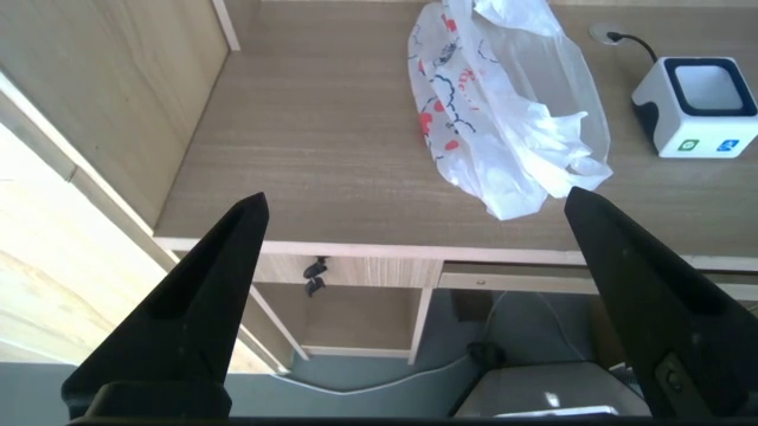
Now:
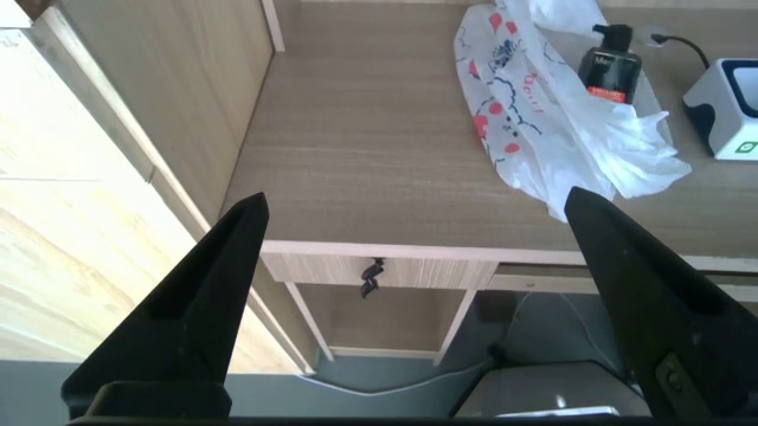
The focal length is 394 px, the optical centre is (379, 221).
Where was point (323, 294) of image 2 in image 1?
[293, 294]
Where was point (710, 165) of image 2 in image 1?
[654, 163]
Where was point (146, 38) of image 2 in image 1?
[58, 37]
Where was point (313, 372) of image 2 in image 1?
[287, 371]
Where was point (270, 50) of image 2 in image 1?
[225, 49]
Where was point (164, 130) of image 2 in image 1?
[84, 129]
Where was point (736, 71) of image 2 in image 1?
[677, 69]
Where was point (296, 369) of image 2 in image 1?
[267, 369]
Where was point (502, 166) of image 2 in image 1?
[441, 163]
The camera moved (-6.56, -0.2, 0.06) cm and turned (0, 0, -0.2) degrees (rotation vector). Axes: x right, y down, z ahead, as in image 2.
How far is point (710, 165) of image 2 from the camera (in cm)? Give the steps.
Same point in image 1: (654, 163)
Lens distortion: small
Without the rotation = (654, 163) rotated by (0, 0, 0.2) degrees = (654, 164)
Parallax in x = 654 - 710 = -56 px
Pixels from centre = 654 - 379 = 275 px
Depth = (focal length * move right - pixels from centre * move ahead) / parallax = (394 * (-6.56) - 275 * 0.06) / (-56) = (-2584.64 - 16.5) / (-56) = -2601.14 / (-56) = 46.4 cm
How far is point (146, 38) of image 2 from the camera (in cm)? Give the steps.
Same point in image 1: (58, 37)
Lens distortion: small
Without the rotation = (58, 37) rotated by (0, 0, 0.2) degrees = (59, 36)
Parallax in x = 59 - 146 = -87 px
Pixels from centre = 59 - 379 = -320 px
Depth = (focal length * move right - pixels from centre * move ahead) / parallax = (394 * (-6.56) - (-320) * 0.06) / (-87) = (-2584.64 - (-19.2)) / (-87) = -2565.44 / (-87) = 29.5 cm
